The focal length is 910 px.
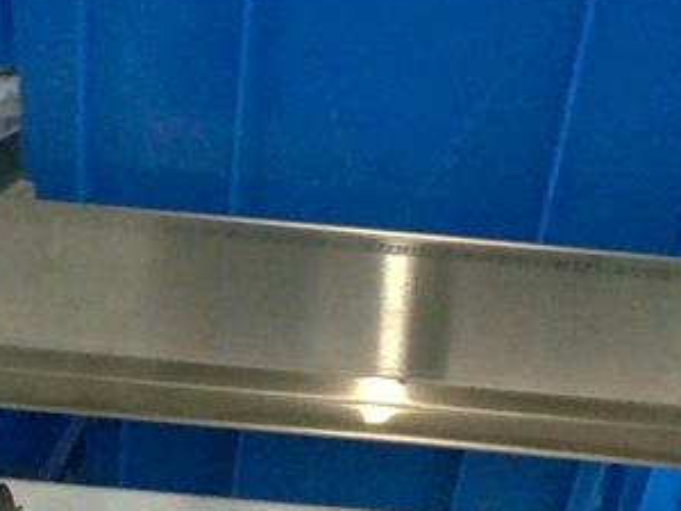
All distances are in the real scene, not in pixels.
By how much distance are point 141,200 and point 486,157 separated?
0.492 ft

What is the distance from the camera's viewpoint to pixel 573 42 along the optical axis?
37.4cm

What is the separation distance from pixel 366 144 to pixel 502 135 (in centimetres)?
5.7

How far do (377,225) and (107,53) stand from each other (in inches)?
5.30

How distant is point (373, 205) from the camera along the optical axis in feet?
1.32

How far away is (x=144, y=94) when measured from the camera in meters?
0.38

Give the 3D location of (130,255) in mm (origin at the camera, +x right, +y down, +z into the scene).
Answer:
(-87, 0, 375)

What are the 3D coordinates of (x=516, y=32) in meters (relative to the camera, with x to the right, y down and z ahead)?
(0.070, -0.089, 0.372)

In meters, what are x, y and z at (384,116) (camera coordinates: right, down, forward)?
(0.018, -0.057, 0.385)

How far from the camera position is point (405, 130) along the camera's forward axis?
1.273ft

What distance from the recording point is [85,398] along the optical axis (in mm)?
398

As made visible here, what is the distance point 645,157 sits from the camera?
1.299ft

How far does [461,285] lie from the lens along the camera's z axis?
1.238 feet

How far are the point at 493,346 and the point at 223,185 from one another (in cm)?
13.5

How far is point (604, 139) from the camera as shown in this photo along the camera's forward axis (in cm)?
39.2

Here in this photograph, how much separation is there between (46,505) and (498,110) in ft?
0.98

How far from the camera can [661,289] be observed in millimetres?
379

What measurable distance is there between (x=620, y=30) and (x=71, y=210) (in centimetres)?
23.2
